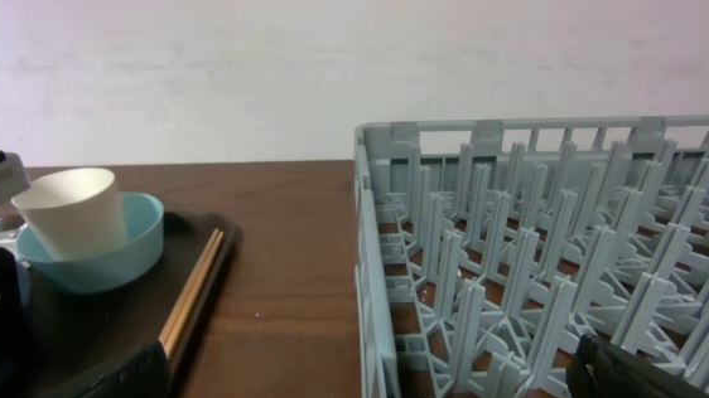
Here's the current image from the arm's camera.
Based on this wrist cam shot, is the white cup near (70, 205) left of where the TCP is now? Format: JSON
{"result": true}

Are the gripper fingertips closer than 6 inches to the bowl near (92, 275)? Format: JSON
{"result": false}

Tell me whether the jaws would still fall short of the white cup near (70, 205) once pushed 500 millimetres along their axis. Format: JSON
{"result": false}

